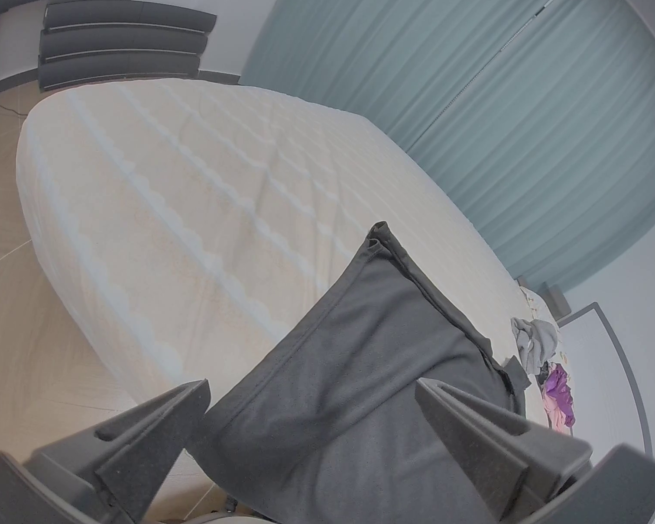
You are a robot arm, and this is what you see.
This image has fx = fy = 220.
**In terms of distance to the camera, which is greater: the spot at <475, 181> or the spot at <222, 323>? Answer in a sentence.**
The spot at <475, 181> sits farther back.

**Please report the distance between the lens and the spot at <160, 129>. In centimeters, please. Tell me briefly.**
22.0 cm from the camera.

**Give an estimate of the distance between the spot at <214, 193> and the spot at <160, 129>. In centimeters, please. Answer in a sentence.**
I'd say 13.8 cm.

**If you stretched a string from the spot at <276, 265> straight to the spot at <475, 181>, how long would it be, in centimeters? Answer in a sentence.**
It's about 166.7 cm.

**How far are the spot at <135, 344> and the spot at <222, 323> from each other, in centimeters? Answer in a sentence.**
The distance is about 6.6 cm.

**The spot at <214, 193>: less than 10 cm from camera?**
No.

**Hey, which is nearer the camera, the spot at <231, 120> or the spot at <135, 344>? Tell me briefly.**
Looks like the spot at <135, 344>.

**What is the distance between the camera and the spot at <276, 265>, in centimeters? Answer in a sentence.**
That's 21.1 cm.

